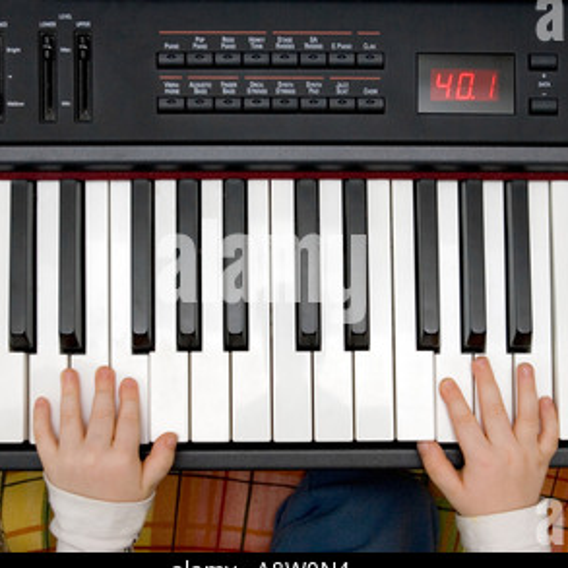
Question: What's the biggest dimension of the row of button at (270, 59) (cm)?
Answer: 12.9 centimeters.

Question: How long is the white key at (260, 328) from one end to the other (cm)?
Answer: 14.9 centimeters.

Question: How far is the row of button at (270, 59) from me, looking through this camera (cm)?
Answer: 65.4 centimeters.

